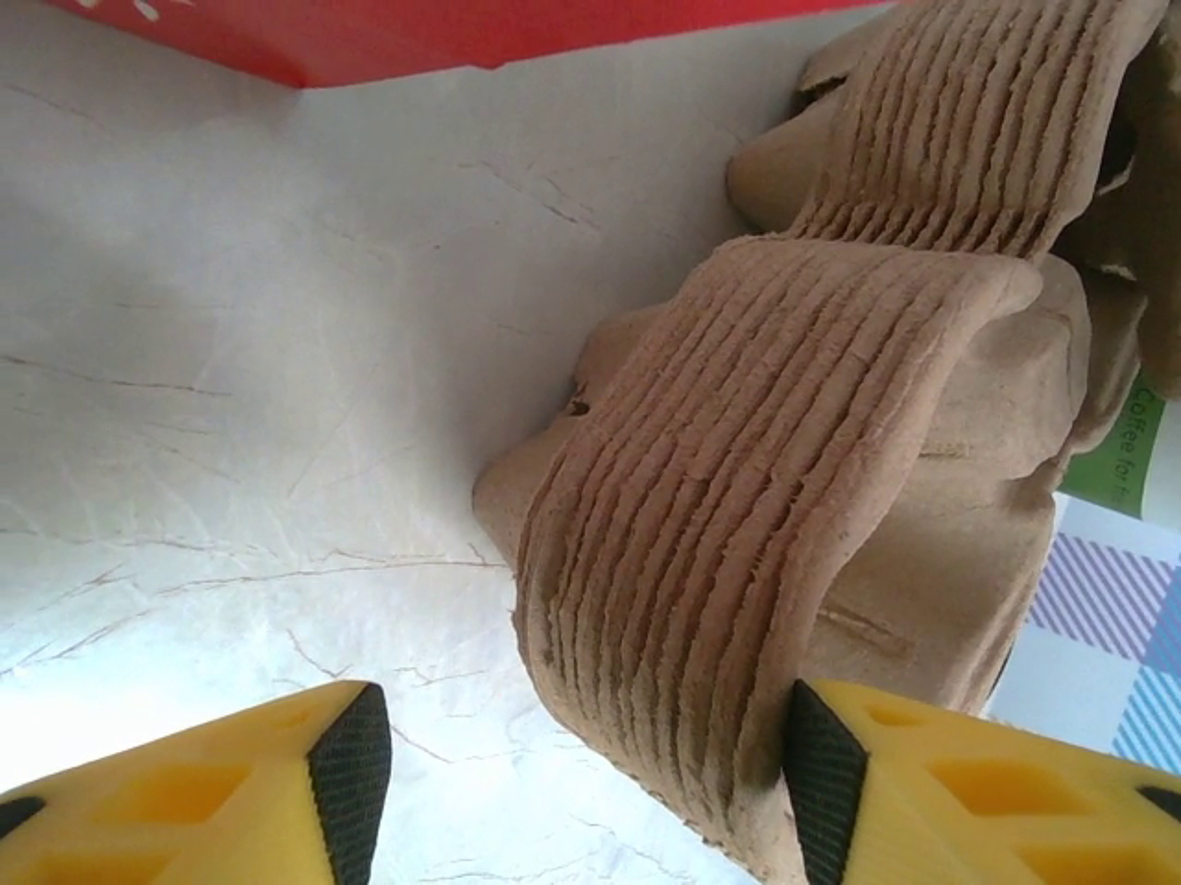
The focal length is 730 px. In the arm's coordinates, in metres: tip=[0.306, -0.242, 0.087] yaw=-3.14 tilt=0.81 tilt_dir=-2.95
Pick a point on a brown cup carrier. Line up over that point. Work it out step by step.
Brown cup carrier: at (798, 471)
Spot straight below the gripper: (326, 553)
Offset right in the picture ≈ 0.027 m
Offset up in the picture ≈ 0.029 m
Picture right, in the arm's axes = (cos(yaw), sin(yaw)) = (cos(-3.14), sin(-3.14)) = (-1.000, -0.002)
Picture up, in the arm's axes = (-sin(yaw), cos(yaw)) = (0.002, -1.000)
Move = offset right · picture right + offset up · picture up = 0.027 · (-1.000, -0.002) + 0.029 · (0.002, -1.000) = (-0.027, -0.029) m
Target = tip + move = (0.306, -0.242) + (-0.027, -0.029) = (0.279, -0.271) m
Length of the move = √((-0.027)² + (-0.029)²) = 0.040 m
Lined up before the move (within 0.02 m)? 0.040 ≥ 0.02, so no
